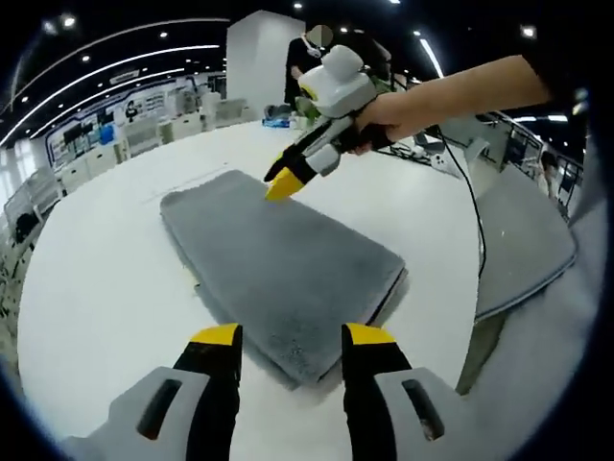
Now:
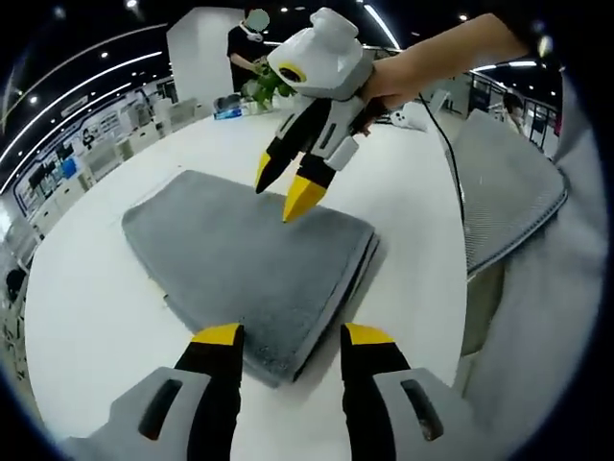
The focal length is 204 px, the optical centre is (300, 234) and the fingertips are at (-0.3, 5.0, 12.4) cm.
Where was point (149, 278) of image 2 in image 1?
[183, 264]
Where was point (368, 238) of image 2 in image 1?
[399, 271]
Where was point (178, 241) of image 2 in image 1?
[221, 236]
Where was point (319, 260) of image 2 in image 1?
[351, 281]
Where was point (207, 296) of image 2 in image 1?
[244, 295]
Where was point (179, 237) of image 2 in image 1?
[222, 233]
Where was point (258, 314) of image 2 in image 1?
[287, 318]
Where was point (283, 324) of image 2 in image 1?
[311, 331]
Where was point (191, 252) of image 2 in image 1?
[233, 250]
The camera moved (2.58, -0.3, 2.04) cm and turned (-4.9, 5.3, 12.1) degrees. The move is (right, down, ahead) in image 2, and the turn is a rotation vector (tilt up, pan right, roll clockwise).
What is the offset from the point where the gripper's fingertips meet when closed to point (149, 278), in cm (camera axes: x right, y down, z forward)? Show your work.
Match in image 1: (183, 264)
Lens distortion: too large to triangulate
Depth ≈ 19.4 cm
Right of the camera ≈ -18.4 cm
Down from the camera ≈ 5.4 cm
From the fingertips = (right, down, depth) - fingertips = (-18.4, 5.4, 19.4) - (-0.3, 5.0, 12.4) = (-18.1, 0.4, 7.0) cm
If I closed now, would that point be between the fingertips? no
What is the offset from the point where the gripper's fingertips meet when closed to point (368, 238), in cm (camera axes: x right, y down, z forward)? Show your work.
Match in image 1: (399, 271)
Lens distortion: too large to triangulate
Depth ≈ 20.2 cm
Right of the camera ≈ 7.1 cm
Down from the camera ≈ 0.5 cm
From the fingertips = (right, down, depth) - fingertips = (7.1, 0.5, 20.2) - (-0.3, 5.0, 12.4) = (7.4, -4.5, 7.8) cm
If I closed now, would that point be between the fingertips? no
